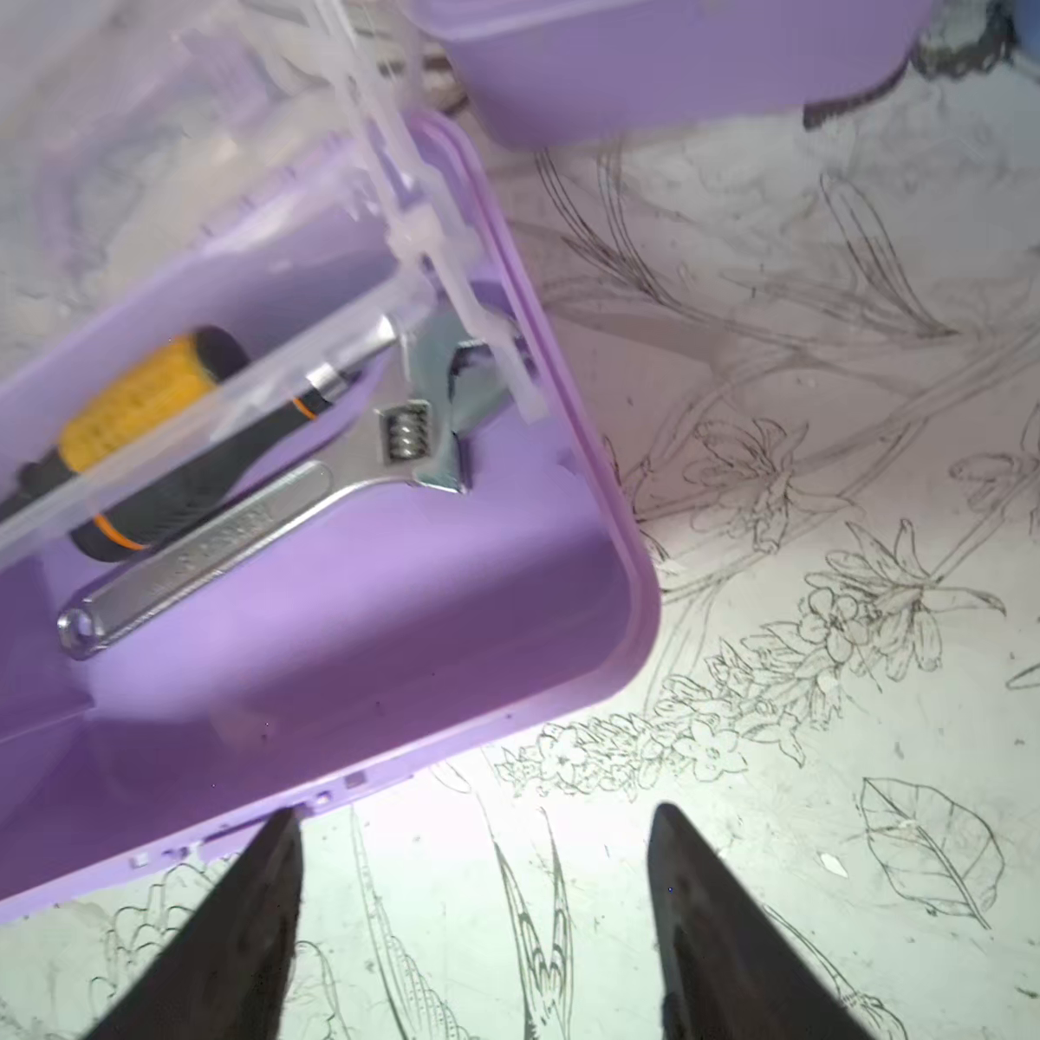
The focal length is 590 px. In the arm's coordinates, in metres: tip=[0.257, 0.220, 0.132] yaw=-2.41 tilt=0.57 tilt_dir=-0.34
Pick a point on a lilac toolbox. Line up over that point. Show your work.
Lilac toolbox: at (570, 70)
Spot straight below the gripper: (538, 737)
Error right in the image: about 0.003 m
Error up in the image: about 0.176 m
Image right, in the arm's axes = (cos(yaw), sin(yaw)) = (cos(-2.41), sin(-2.41)) = (-0.744, -0.668)
Image up, in the arm's axes = (-sin(yaw), cos(yaw)) = (0.668, -0.744)
Move = error right * image right + error up * image up = 0.003 * (-0.744, -0.668) + 0.176 * (0.668, -0.744) = (0.115, -0.133) m
Goal = tip + move = (0.257, 0.220) + (0.115, -0.133) = (0.372, 0.087) m
Distance to move = sqrt(0.115^2 + (-0.133)^2) = 0.176 m
Lined up already (within 0.02 m)? 0.176 >= 0.02, so no
